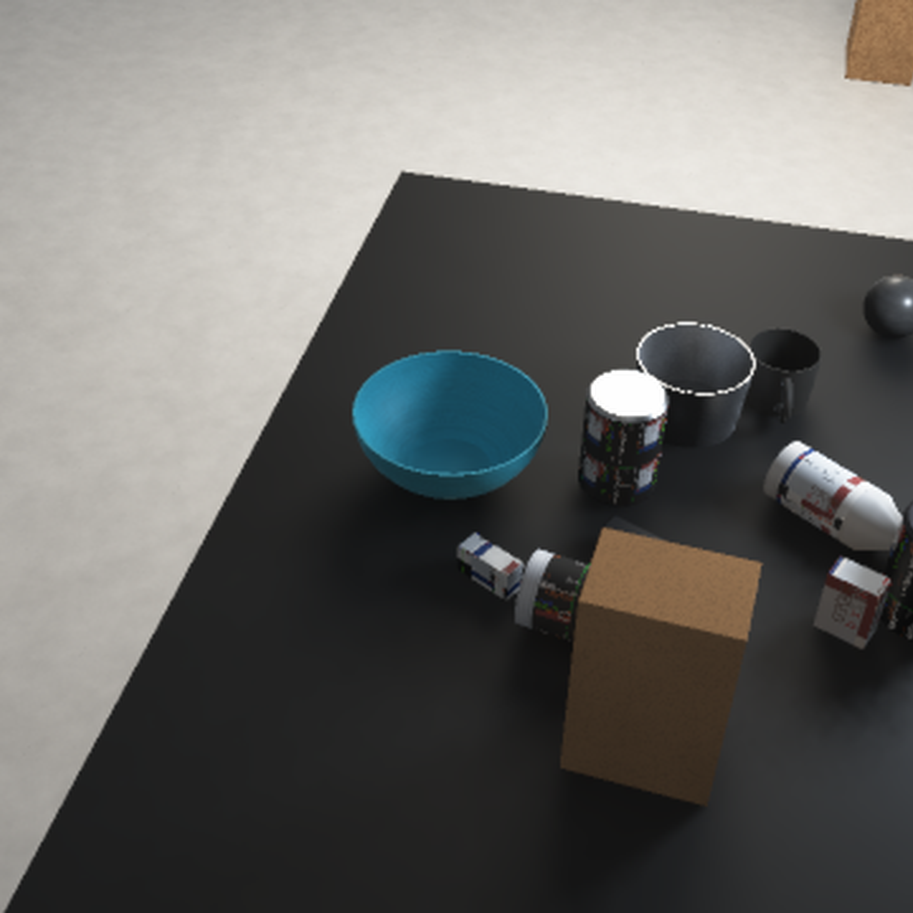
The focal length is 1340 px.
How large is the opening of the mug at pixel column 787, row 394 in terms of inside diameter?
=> around 7.0 cm
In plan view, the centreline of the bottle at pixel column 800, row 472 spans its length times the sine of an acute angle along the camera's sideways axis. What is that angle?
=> around 44 deg
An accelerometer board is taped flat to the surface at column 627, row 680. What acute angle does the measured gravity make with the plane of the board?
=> around 0 deg
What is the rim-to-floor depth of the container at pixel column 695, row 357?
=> around 6.7 cm
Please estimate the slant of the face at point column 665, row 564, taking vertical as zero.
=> around 90 deg
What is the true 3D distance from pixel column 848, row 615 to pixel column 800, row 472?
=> around 15.5 cm
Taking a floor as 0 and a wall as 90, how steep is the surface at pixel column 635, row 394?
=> around 0 deg
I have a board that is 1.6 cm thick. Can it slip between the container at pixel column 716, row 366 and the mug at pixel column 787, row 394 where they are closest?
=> no
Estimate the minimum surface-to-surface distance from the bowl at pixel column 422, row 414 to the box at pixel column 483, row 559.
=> around 3.8 cm
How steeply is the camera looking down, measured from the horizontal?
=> around 41 deg
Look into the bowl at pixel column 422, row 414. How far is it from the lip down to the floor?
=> around 7.0 cm
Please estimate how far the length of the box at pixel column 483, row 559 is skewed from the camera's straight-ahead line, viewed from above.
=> around 50 deg
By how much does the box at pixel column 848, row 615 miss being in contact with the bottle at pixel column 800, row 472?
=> around 6.5 cm
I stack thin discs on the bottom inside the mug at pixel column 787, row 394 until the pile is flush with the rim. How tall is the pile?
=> around 5.9 cm
